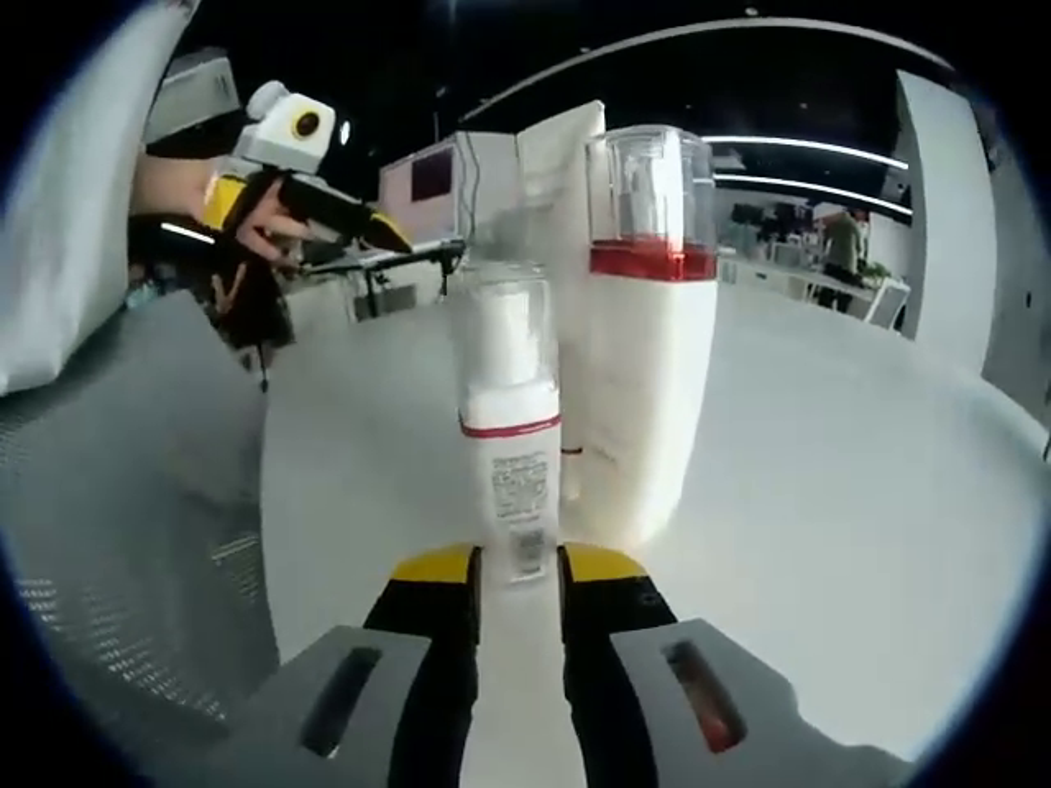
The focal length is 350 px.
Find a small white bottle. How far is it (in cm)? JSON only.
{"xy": [501, 304], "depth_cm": 8.1}
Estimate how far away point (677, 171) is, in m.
0.082
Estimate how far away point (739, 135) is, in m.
3.001
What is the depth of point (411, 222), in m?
0.792
